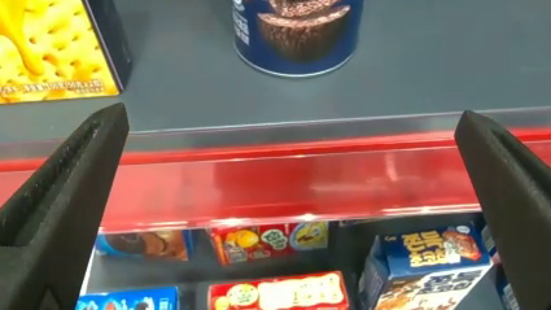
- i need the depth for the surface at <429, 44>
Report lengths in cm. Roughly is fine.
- 23 centimetres
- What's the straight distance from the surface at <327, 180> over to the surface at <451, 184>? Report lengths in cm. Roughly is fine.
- 6 centimetres
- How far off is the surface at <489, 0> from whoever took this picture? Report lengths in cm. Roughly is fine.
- 25 centimetres
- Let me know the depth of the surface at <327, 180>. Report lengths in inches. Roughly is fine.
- 8 inches
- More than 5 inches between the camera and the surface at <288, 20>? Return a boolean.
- true
